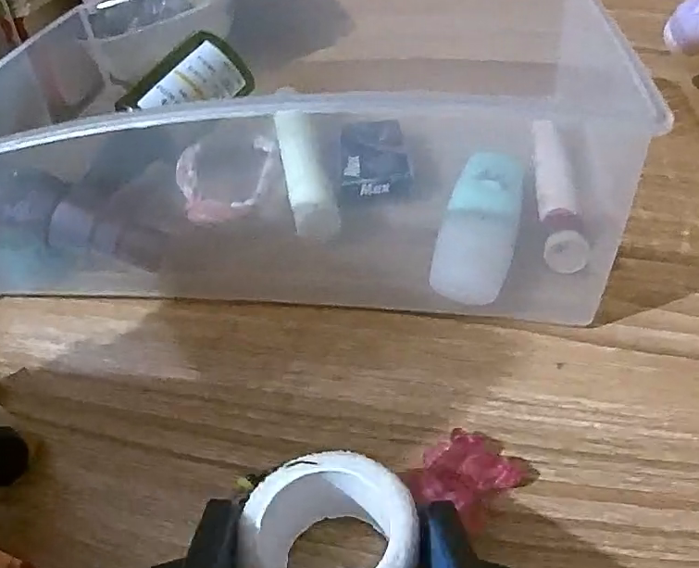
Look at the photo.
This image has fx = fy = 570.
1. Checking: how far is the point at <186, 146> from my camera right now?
14.3 cm
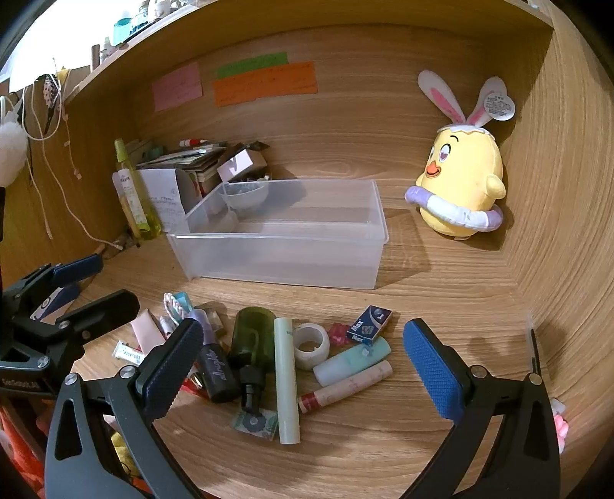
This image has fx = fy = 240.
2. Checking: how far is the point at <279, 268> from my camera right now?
26.9 cm
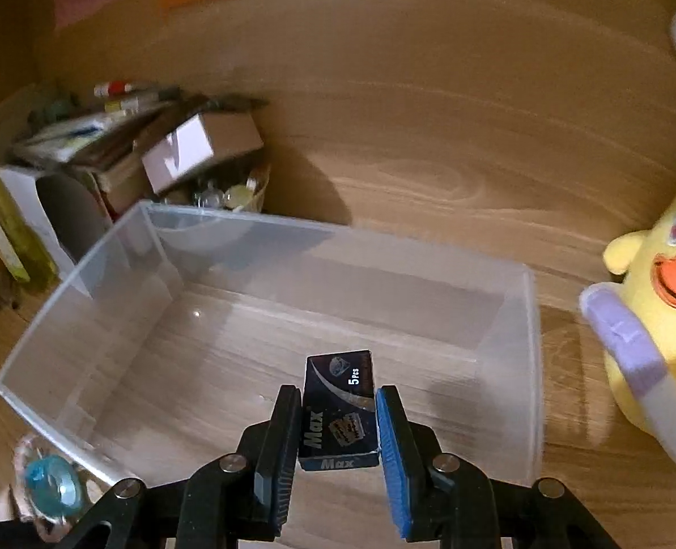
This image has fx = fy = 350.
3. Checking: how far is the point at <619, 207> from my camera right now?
20.3 cm
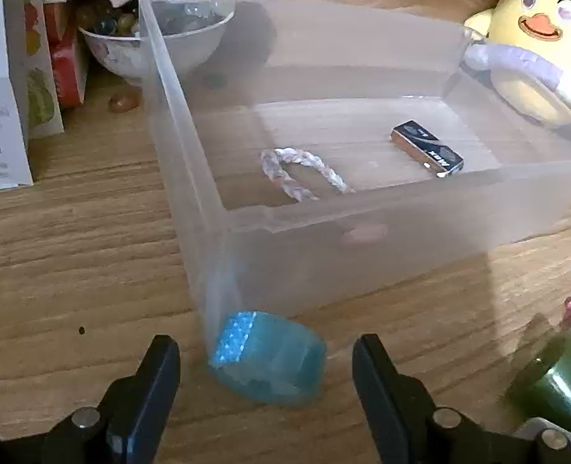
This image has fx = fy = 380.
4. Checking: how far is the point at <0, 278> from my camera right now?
14.1 cm
